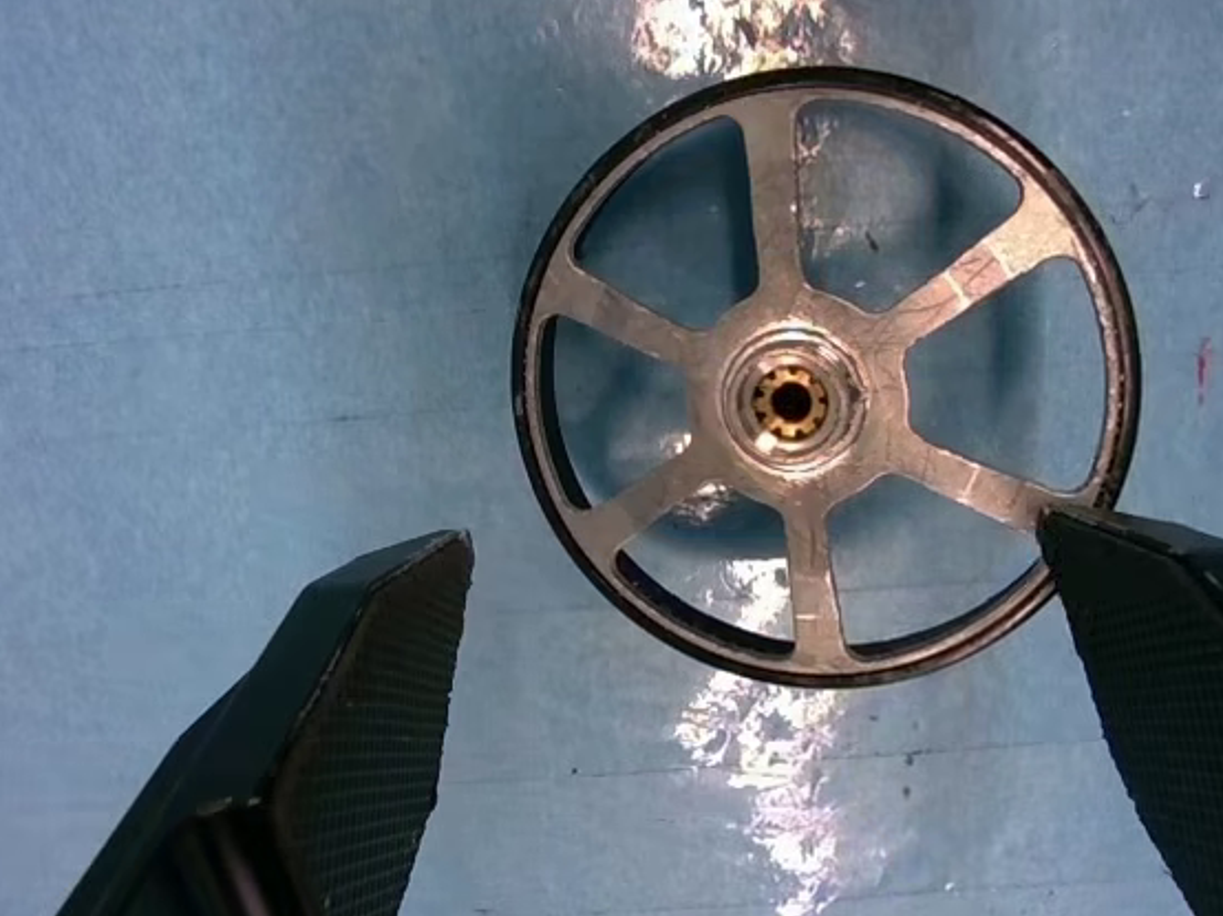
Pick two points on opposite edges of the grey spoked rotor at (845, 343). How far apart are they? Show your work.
Physical size ≈ 8.3 cm
Opposite edges: (649, 627), (998, 122)
Size in pixels = √((998 - 649)² + (627 - 122)²) = 614 px
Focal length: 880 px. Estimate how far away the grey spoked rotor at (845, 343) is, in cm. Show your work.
Depth = focal length × physical size / size in pixels = 880 × 8.3 / 614 = 11.9 cm
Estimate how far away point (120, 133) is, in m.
0.137
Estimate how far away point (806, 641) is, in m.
0.124
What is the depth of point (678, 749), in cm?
17.0
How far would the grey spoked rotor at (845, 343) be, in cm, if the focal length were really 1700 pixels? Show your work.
Depth = focal length × physical size / size in pixels = 1700 × 8.3 / 614 = 23.0 cm
